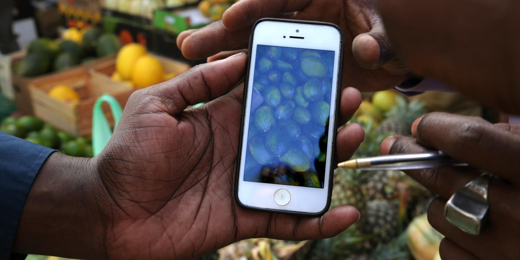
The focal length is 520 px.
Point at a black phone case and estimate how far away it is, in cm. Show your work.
Pixel: (243, 115)
Edge pixels: (278, 211), (298, 19)
Apparent size = sqrt((298 - 278)^2 + (211 - 19)^2) = 193 px
Real size ≈ 13.0 cm
Distance from the camera = focal length * real size / apparent size = 520 * 13.0 / 193 = 35.0 cm
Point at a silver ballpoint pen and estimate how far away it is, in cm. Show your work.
Pixel: (402, 162)
Edge pixels: (337, 165), (466, 163)
Apparent size = sqrt((466 - 337)^2 + (165 - 163)^2) = 129 px
Real size ≈ 7.0 cm
Distance from the camera = focal length * real size / apparent size = 520 * 7.0 / 129 = 28.2 cm
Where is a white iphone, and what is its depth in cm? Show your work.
Pixel: (289, 116)
Edge pixels: (280, 211), (299, 21)
Apparent size = sqrt((299 - 280)^2 + (211 - 21)^2) = 191 px
Real size ≈ 13.0 cm
Distance from the camera = focal length * real size / apparent size = 520 * 13.0 / 191 = 35.4 cm
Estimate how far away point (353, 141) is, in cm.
33.2
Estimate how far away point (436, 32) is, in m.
0.209
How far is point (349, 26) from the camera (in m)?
0.411
